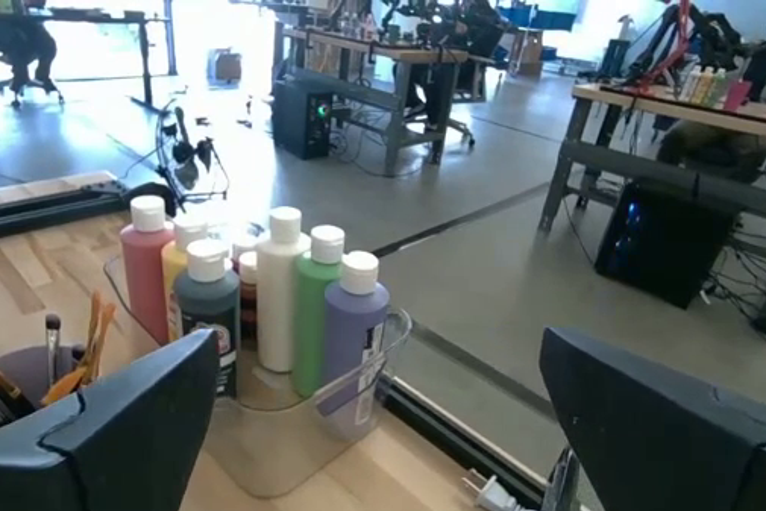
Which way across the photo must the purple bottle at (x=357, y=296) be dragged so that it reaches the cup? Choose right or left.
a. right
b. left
b.

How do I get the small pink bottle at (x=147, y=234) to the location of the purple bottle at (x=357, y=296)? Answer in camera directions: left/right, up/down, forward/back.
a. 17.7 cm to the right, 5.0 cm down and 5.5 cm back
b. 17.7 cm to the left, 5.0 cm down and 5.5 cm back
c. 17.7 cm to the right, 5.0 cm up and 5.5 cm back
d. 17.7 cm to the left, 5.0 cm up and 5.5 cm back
a.

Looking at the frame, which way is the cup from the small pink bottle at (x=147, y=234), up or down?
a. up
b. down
b.

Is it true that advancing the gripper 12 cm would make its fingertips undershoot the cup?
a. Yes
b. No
a.

